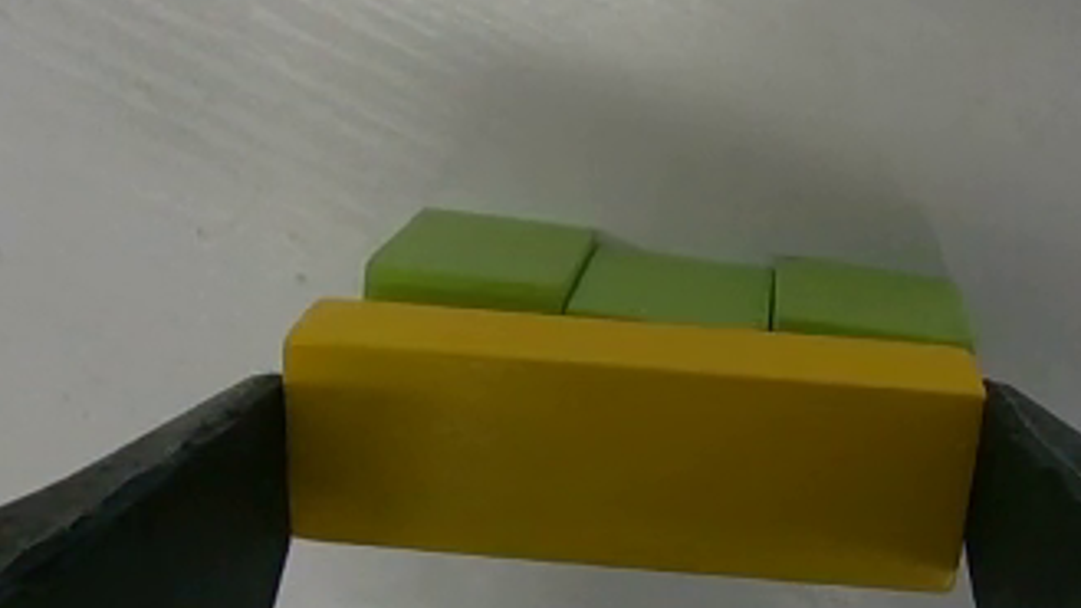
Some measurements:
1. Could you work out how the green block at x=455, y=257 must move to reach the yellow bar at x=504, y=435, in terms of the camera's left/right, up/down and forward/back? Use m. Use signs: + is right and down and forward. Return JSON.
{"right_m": 0.009, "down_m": 0.019, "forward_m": -0.022}
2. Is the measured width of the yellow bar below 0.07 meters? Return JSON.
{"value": true}
